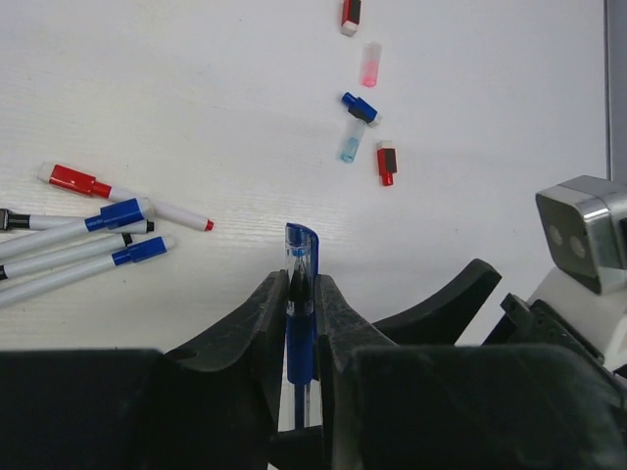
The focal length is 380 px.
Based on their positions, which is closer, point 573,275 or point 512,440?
point 512,440

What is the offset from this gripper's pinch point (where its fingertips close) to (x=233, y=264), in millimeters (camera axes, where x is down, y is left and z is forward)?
(2, 57, 143)

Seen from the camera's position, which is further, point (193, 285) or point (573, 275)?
point (193, 285)

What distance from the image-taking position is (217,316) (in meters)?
0.285

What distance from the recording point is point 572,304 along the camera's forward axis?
0.534 feet

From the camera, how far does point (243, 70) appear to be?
303 millimetres

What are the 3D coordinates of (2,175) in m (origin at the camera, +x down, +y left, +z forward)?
(-0.039, 0.191, 0.231)

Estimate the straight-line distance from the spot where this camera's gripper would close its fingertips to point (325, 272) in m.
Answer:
0.179

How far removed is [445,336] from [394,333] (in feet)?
0.094

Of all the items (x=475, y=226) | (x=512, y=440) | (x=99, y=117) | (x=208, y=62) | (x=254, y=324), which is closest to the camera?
(x=512, y=440)

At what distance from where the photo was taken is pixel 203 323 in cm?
28.0

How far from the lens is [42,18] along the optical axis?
0.802 ft

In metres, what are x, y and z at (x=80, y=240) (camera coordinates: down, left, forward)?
(0.000, 0.151, 0.244)

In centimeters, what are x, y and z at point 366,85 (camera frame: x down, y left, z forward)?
(-14.4, -4.7, 35.5)

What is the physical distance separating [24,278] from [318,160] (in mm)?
225

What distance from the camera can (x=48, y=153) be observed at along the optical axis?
0.242 metres

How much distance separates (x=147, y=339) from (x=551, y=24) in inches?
23.36

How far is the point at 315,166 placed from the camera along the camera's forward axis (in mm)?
328

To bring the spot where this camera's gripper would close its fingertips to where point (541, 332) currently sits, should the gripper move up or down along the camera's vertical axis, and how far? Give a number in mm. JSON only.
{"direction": "down", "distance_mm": 24}

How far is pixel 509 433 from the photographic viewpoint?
0.030m

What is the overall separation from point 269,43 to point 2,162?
0.209 m

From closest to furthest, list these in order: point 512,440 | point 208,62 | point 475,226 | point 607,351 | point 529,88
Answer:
point 512,440 < point 607,351 < point 208,62 < point 475,226 < point 529,88

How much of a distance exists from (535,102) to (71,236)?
51.3 cm

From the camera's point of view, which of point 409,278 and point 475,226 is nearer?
point 409,278

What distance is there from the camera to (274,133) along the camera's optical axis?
0.312 metres

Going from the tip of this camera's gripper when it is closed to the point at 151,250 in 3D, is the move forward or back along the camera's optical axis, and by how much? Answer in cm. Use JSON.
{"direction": "forward", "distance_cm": 10.6}

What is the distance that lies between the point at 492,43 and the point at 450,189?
191mm
